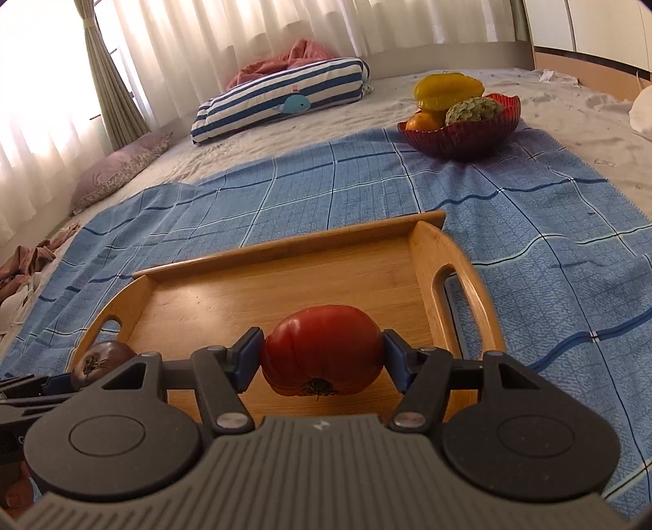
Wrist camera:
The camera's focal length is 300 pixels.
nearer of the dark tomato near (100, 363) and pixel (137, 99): the dark tomato near (100, 363)
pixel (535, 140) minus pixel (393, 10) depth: -715 mm
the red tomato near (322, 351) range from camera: 112 mm
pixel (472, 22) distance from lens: 1033 mm
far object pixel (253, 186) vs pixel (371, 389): pixel (253, 186)
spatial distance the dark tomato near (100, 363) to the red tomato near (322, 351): 160 mm
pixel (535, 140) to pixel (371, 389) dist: 457 mm
